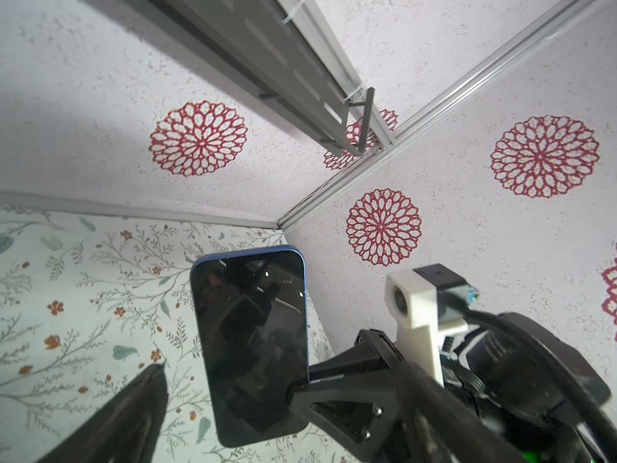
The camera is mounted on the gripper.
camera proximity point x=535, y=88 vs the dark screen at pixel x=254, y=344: The dark screen at pixel x=254, y=344.
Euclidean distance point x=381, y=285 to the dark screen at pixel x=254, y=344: 65.7 centimeters.
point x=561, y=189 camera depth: 57.2 centimeters.
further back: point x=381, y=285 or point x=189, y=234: Point x=381, y=285.
